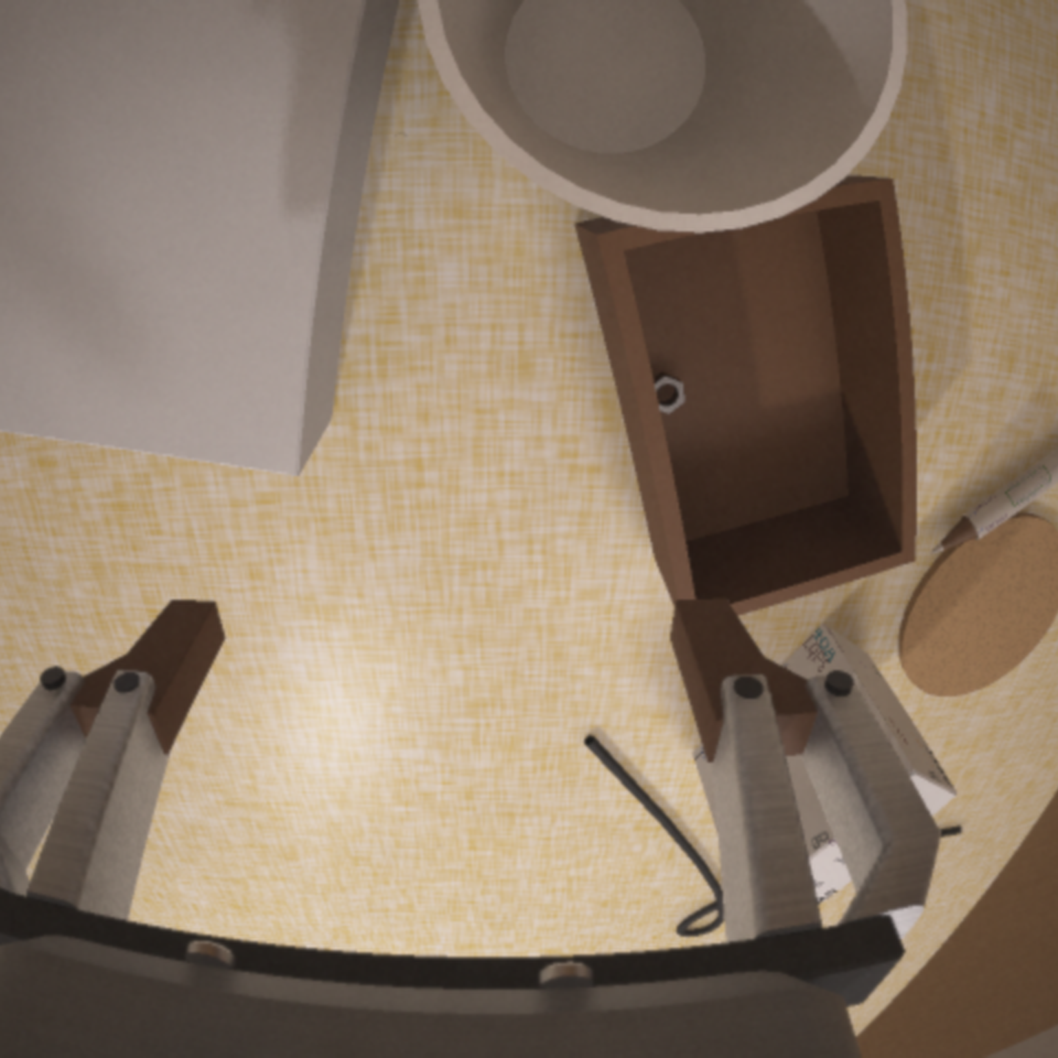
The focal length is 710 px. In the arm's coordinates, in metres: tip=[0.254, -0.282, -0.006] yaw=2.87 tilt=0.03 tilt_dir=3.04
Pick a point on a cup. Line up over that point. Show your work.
Cup: at (675, 98)
Where the gripper would land: (456, 439)
Error right in the picture ~ 0.059 m
Error up in the picture ~ 0.097 m
Picture right, in the arm's axes = (cos(yaw), sin(yaw)) = (cos(2.87), sin(2.87)) = (-0.963, 0.268)
Picture up, in the arm's axes = (-sin(yaw), cos(yaw)) = (-0.268, -0.963)
Move = error right * picture right + error up * picture up = 0.059 * (-0.963, 0.268) + 0.097 * (-0.268, -0.963) = (-0.083, -0.078) m
New position = tip + move = (0.254, -0.282) + (-0.083, -0.078) = (0.171, -0.360) m
Distance to move = sqrt((-0.083)**2 + (-0.078)**2) = 0.114 m
Lined up to begin with (within 0.02 m)? 0.114 >= 0.02, so no
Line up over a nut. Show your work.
Nut: at (677, 391)
Where the gripper would land: (456, 439)
Error right in the picture ~ 0.063 m
Error up in the picture ~ 0.016 m
Picture right, in the arm's axes = (cos(yaw), sin(yaw)) = (cos(2.87), sin(2.87)) = (-0.963, 0.268)
Picture up, in the arm's axes = (-sin(yaw), cos(yaw)) = (-0.268, -0.963)
Move = error right * picture right + error up * picture up = 0.063 * (-0.963, 0.268) + 0.016 * (-0.268, -0.963) = (-0.065, 0.001) m
New position = tip + move = (0.254, -0.282) + (-0.065, 0.001) = (0.189, -0.281) m
Distance to move = sqrt((-0.065)**2 + 0.001**2) = 0.065 m
Lined up to begin with (within 0.02 m)? 0.065 >= 0.02, so no
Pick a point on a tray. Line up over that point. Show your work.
Tray: at (768, 393)
Where the gripper would land: (456, 439)
Error right in the picture ~ 0.092 m
Error up in the picture ~ 0.015 m
Picture right, in the arm's axes = (cos(yaw), sin(yaw)) = (cos(2.87), sin(2.87)) = (-0.963, 0.268)
Picture up, in the arm's axes = (-sin(yaw), cos(yaw)) = (-0.268, -0.963)
Move = error right * picture right + error up * picture up = 0.092 * (-0.963, 0.268) + 0.015 * (-0.268, -0.963) = (-0.093, 0.010) m
New position = tip + move = (0.254, -0.282) + (-0.093, 0.010) = (0.161, -0.272) m
Distance to move = sqrt((-0.093)**2 + 0.010**2) = 0.094 m
Lined up to begin with (within 0.02 m)? 0.094 >= 0.02, so no
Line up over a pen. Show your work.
Pen: at (1048, 472)
Where the gripper would land: (456, 439)
Error right in the picture ~ 0.211 m
Error up in the picture ~ -0.007 m
Picture right, in the arm's axes = (cos(yaw), sin(yaw)) = (cos(2.87), sin(2.87)) = (-0.963, 0.268)
Picture up, in the arm's axes = (-sin(yaw), cos(yaw)) = (-0.268, -0.963)
Move = error right * picture right + error up * picture up = 0.211 * (-0.963, 0.268) + (-0.007) * (-0.268, -0.963) = (-0.201, 0.063) m
New position = tip + move = (0.254, -0.282) + (-0.201, 0.063) = (0.053, -0.219) m
Distance to move = sqrt((-0.201)**2 + 0.063**2) = 0.211 m
Lined up to begin with (within 0.02 m)? 0.211 >= 0.02, so no
